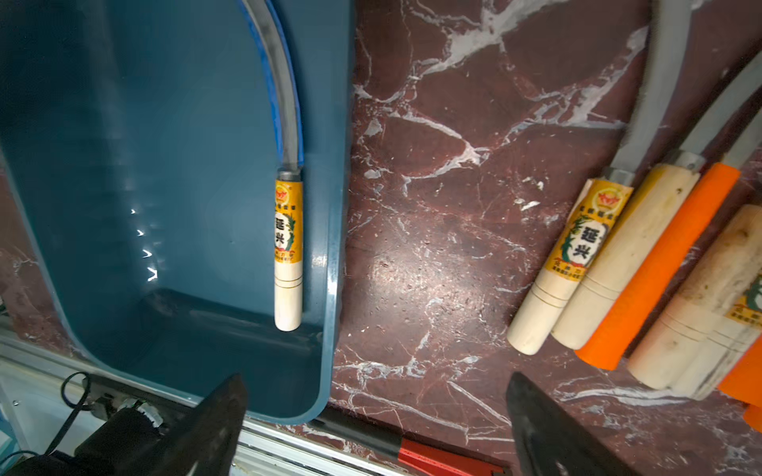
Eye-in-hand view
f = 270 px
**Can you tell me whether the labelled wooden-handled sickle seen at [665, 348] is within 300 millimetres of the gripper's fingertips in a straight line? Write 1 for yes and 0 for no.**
1

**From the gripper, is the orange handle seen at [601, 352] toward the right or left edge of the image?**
right

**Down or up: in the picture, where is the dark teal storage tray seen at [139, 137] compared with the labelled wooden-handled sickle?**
up

